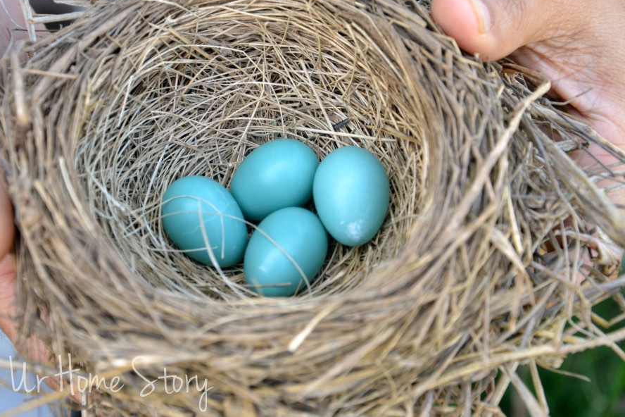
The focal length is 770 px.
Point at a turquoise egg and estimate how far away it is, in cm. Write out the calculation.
Location: (351, 194)
Opposite edges: (348, 146), (355, 244)
Size in pixels = √((355 − 348)² + (244 − 146)²) = 98 px
Actual size ≈ 2.7 cm
Distance from the camera = focal length × actual size ÷ size in pixels = 770 × 2.7 ÷ 98 = 21.2 cm
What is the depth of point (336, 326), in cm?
16.0
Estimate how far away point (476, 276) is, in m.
0.169
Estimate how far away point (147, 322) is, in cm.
16.2
